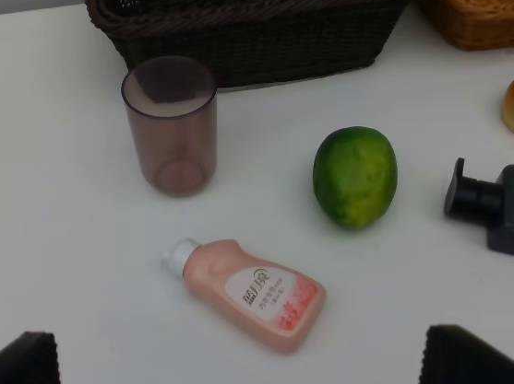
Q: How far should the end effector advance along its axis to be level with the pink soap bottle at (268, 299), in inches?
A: 8.6
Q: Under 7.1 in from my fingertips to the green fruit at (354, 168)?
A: no
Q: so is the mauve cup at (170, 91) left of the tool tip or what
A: yes
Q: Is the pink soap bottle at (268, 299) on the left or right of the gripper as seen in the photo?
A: right
